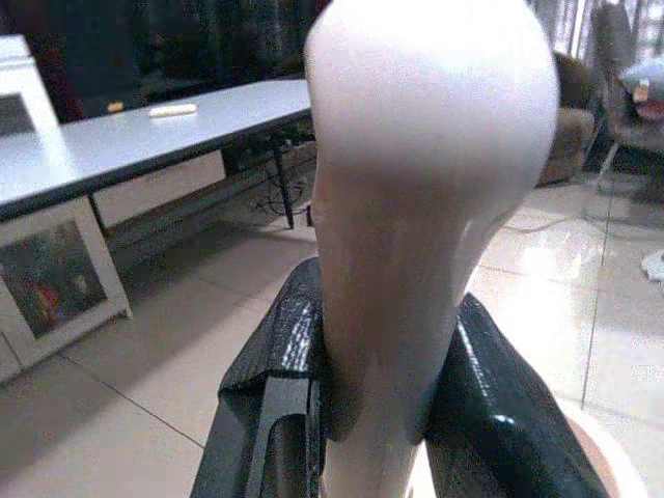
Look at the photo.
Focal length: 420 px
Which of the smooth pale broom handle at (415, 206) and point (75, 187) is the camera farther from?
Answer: Point (75, 187)
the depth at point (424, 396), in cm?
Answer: 6.8 cm
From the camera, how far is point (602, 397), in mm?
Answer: 964 mm
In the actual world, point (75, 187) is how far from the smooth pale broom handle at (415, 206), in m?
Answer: 0.747 m
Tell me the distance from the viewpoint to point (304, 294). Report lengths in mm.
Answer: 74 mm
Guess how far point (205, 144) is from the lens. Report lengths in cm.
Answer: 82.5 cm
